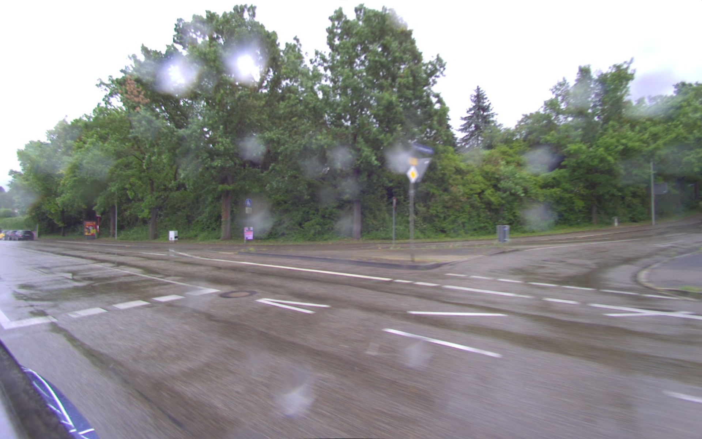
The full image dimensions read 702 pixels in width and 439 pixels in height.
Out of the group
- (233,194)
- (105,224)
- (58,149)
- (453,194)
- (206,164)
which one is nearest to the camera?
(206,164)

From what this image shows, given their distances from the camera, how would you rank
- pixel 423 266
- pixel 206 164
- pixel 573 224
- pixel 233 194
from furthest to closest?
pixel 573 224, pixel 233 194, pixel 206 164, pixel 423 266

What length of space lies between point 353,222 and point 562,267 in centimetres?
1668

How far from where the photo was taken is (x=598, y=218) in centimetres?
3235

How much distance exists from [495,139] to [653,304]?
37.6 m

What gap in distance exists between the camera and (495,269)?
10.9m

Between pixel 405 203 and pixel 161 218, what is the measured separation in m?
29.1

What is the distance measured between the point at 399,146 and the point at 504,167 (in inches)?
613

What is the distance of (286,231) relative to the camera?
28366 mm

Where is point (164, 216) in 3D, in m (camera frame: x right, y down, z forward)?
(-20.72, -0.19, 41.83)

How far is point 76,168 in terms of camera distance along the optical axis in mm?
31237

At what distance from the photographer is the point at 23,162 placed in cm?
4106

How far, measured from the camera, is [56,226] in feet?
187

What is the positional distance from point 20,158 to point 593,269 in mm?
53421

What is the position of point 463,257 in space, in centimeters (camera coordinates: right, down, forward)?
(467, 150, 1443)

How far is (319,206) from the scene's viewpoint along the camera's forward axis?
94.3 ft

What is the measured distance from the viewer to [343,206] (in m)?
28.5

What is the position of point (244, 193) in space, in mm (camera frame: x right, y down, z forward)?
(-7782, -1863, 28082)

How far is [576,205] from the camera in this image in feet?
98.1

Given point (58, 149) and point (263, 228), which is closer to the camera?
point (263, 228)

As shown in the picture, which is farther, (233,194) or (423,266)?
(233,194)

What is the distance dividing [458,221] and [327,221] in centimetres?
974

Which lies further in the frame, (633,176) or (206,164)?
(633,176)
